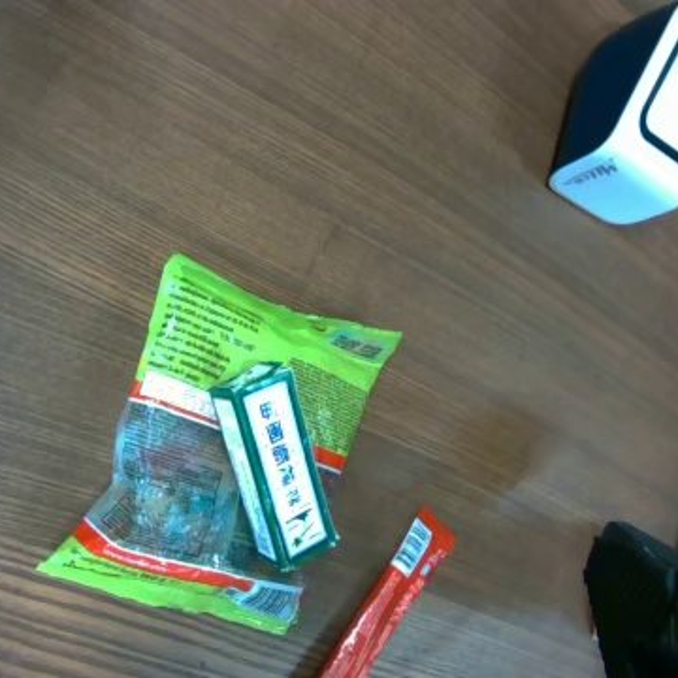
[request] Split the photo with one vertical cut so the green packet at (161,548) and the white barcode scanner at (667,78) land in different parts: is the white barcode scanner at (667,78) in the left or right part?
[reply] right
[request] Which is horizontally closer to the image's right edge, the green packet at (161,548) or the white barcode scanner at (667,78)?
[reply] the white barcode scanner
